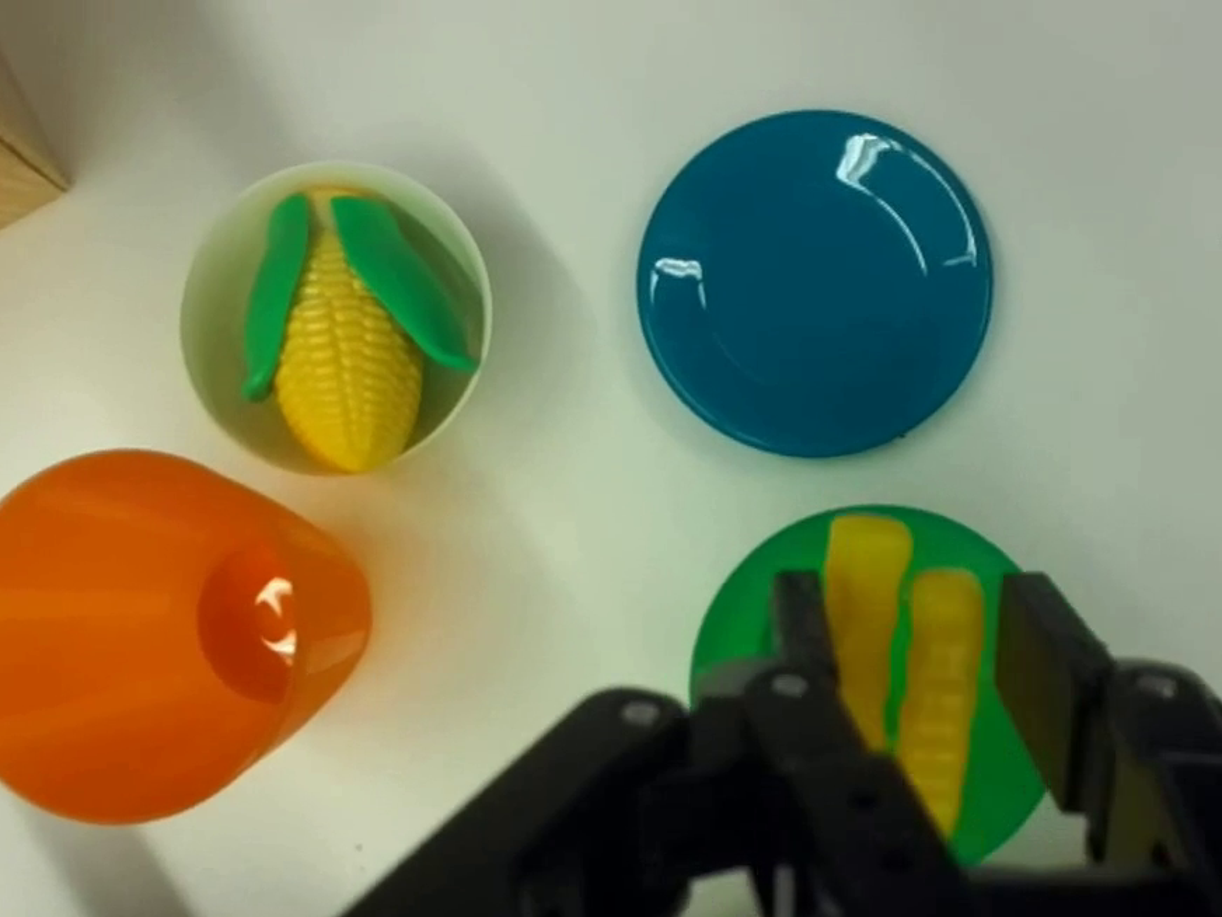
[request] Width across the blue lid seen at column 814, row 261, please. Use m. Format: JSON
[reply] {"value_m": 0.096}
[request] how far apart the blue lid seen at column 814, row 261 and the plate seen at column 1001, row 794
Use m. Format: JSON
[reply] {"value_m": 0.151}
